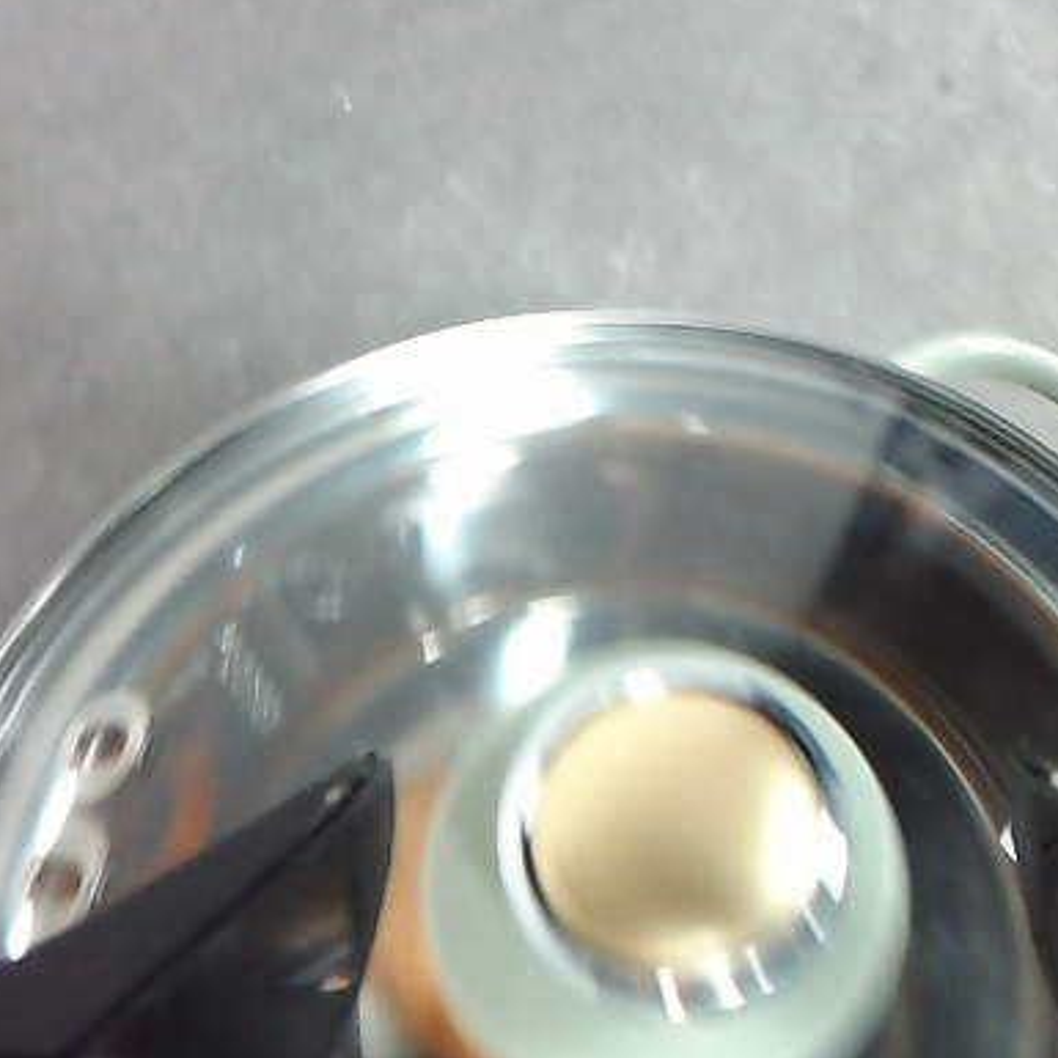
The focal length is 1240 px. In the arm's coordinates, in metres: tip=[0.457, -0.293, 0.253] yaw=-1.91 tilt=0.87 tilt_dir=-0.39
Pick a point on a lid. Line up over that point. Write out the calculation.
Lid: at (696, 853)
Where the gripper would land: (689, 869)
Gap right in the picture ≈ 0.001 m
Gap up in the picture ≈ 0.003 m
Picture right, in the arm's axes = (cos(yaw), sin(yaw)) = (cos(-1.91), sin(-1.91)) = (-0.333, -0.943)
Picture up, in the arm's axes = (-sin(yaw), cos(yaw)) = (0.943, -0.333)
Move = gap right · picture right + gap up · picture up = 0.001 · (-0.333, -0.943) + 0.003 · (0.943, -0.333) = (0.002, -0.002) m
Goal = tip + move = (0.457, -0.293) + (0.002, -0.002) = (0.459, -0.295) m
Distance to move = √(0.002² + (-0.002)²) = 0.003 m
Lined up before the move (within 0.02 m)? 0.003 < 0.02, so yes
